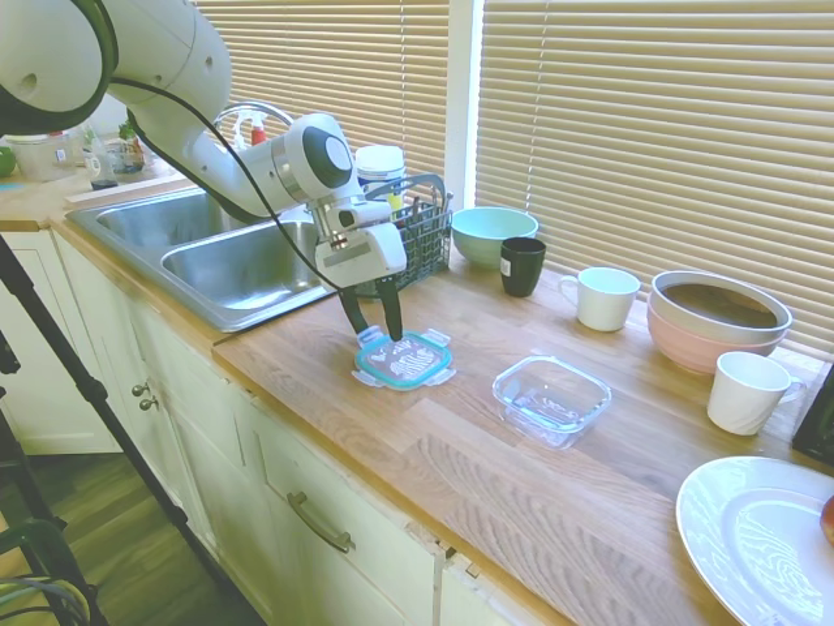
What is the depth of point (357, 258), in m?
0.764
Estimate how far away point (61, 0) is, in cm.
30.0
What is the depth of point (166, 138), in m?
0.525
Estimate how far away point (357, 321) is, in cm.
83.6
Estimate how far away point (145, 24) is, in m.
0.402
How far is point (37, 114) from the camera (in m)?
0.308
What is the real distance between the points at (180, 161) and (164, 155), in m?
0.017
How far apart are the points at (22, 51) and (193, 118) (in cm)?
20.6
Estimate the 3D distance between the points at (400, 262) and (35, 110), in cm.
46.9
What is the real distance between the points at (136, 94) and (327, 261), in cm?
42.0
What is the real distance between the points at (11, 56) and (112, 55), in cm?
7.1
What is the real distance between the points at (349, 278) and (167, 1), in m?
0.441
